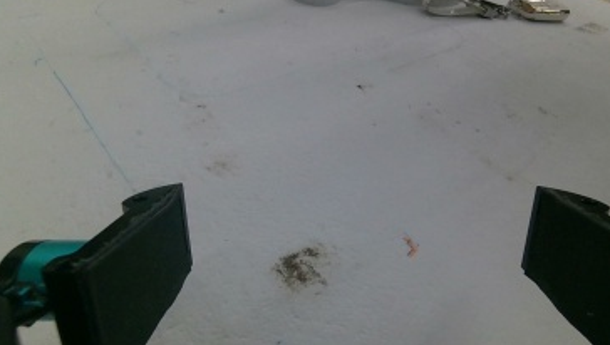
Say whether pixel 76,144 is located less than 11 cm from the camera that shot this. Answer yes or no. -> no
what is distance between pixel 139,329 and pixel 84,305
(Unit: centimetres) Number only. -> 1.7
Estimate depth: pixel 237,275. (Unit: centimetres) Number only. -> 15.8
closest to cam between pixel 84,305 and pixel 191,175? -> pixel 84,305
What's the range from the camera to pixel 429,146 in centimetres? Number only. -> 23.2
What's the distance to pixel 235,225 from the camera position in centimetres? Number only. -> 17.6
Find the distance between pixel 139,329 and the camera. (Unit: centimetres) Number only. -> 7.2
